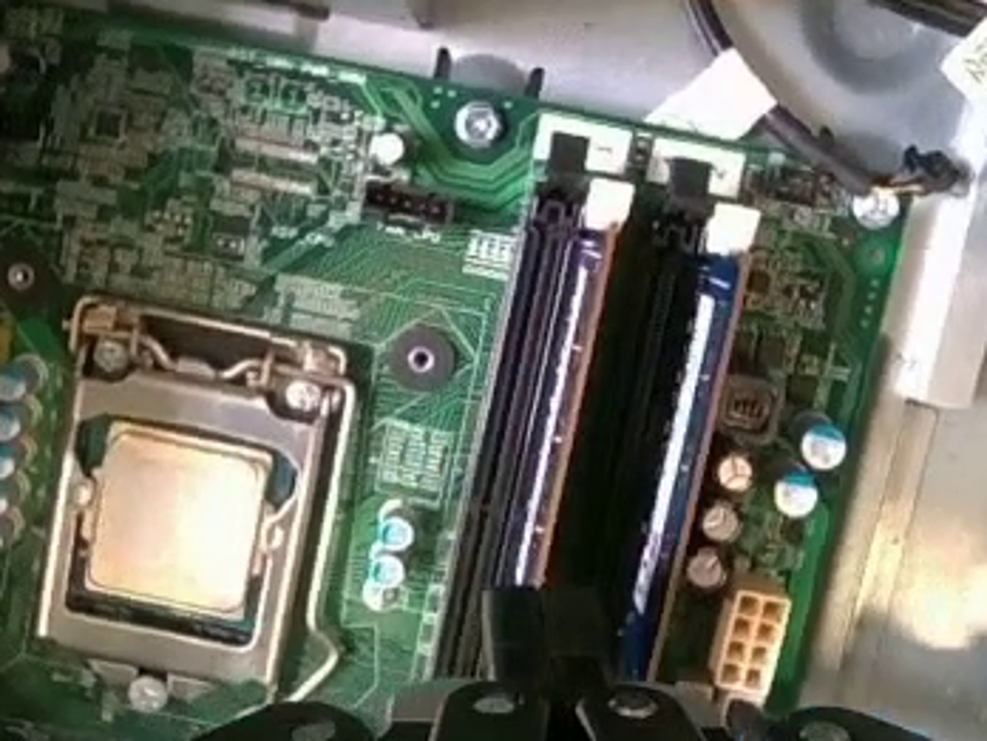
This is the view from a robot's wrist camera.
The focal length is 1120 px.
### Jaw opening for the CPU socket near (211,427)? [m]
0.050 m

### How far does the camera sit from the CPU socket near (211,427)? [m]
0.202 m

